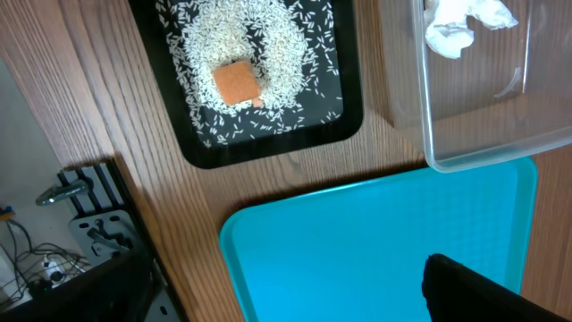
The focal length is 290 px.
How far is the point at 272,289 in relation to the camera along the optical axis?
410mm

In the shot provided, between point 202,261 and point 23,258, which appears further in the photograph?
point 23,258

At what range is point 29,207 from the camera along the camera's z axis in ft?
3.890

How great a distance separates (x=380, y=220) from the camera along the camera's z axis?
0.386 m

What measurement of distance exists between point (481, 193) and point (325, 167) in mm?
219

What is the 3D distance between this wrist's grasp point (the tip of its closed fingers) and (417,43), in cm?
19.8

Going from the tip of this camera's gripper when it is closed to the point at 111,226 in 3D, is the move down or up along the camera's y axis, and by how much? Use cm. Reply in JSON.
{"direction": "down", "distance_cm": 4.0}

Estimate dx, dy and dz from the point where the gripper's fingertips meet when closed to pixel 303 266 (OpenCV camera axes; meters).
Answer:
(0.023, 0.112, 0.306)

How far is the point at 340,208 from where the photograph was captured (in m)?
0.374

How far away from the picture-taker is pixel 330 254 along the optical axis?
39.8cm

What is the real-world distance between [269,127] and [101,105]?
178 millimetres

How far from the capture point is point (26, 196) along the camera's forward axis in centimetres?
116.8

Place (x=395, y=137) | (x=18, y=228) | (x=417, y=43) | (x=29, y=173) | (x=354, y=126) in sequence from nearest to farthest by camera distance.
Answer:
(x=417, y=43) → (x=354, y=126) → (x=395, y=137) → (x=29, y=173) → (x=18, y=228)

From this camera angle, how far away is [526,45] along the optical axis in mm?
321

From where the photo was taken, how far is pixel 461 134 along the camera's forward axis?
0.354 meters

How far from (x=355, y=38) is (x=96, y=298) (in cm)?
29.2

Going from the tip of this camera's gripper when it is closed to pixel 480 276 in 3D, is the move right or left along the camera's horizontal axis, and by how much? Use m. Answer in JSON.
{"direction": "right", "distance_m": 0.051}

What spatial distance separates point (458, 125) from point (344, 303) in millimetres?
296

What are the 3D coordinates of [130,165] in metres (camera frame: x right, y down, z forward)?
(-0.179, 0.003, 0.329)

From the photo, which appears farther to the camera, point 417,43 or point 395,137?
point 395,137

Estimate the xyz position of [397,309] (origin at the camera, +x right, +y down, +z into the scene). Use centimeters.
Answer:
(17.1, 22.9, 44.8)

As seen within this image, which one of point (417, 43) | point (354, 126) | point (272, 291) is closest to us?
point (417, 43)

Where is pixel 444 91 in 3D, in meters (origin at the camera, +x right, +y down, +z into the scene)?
(0.181, -0.081, 0.332)

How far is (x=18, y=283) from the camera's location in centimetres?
128.9

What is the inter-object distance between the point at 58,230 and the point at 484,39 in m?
1.562

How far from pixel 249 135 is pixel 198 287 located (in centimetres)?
23.1

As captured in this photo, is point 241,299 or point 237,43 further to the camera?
point 241,299
